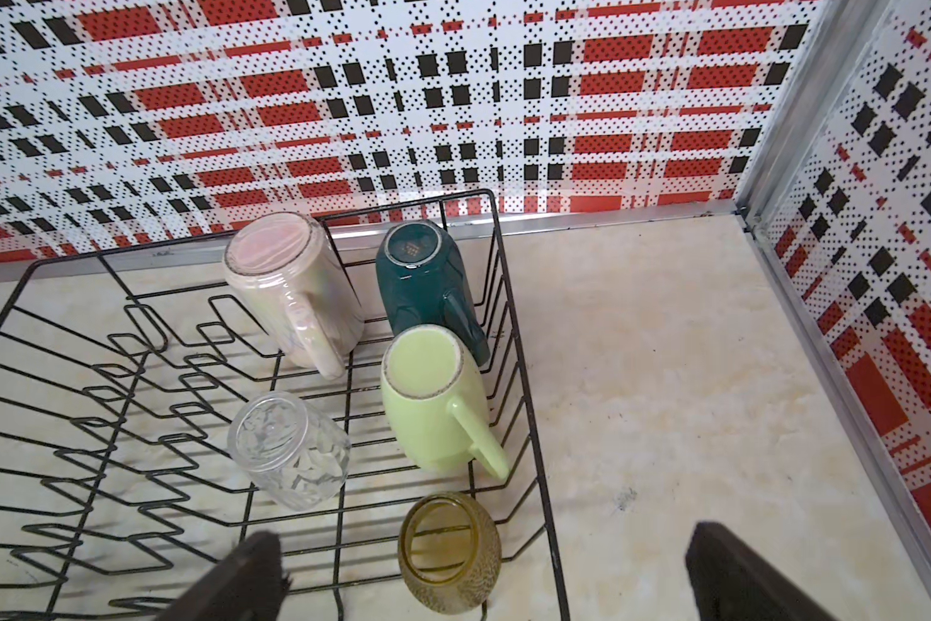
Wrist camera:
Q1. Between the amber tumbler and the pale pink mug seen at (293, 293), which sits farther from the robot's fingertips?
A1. the pale pink mug

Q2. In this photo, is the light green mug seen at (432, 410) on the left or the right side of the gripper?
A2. left

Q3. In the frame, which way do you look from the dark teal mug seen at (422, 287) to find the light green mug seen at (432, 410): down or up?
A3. down

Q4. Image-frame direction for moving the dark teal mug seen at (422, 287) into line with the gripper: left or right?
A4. right

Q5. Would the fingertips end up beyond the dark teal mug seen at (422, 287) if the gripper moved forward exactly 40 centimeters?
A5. yes

